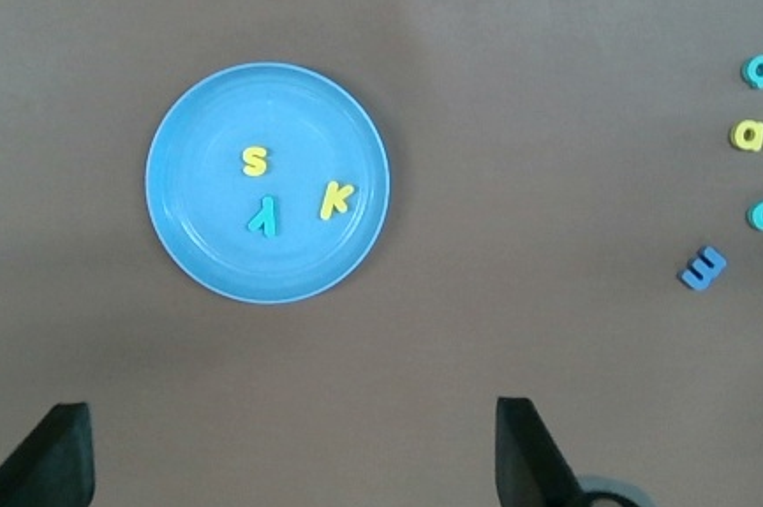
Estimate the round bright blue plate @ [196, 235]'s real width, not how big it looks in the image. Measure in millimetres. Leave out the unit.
200
